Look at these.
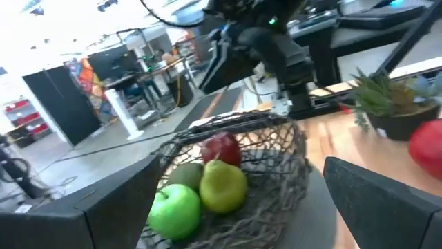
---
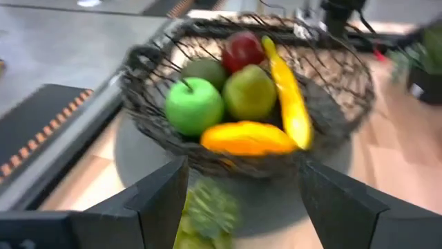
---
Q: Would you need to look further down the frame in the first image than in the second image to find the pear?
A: yes
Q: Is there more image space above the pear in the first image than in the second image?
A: yes
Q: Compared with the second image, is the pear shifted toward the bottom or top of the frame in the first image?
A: bottom
